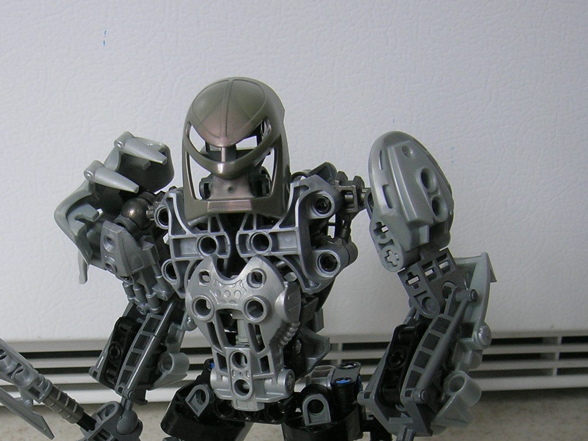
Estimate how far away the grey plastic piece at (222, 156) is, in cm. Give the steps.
Opposite edges: (236, 77), (236, 212)
Real size ≈ 3.9 cm
Size in pixels = 212 - 77 = 135 px
Focal length ≈ 1070 px
Distance from the camera = focal length × real size / size in pixels = 1070 × 3.9 / 135 = 30.9 cm
